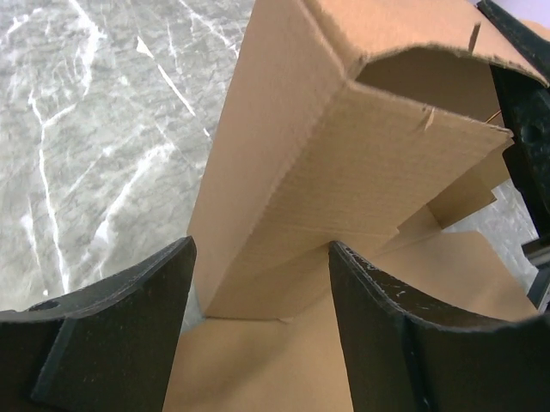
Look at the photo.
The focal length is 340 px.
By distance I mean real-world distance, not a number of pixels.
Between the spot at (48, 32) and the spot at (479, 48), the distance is 31.8 centimeters.
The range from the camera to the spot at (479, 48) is 11.0 centimeters.
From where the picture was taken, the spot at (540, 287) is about 38.1 centimeters away.
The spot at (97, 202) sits 22.7 centimeters from the camera.
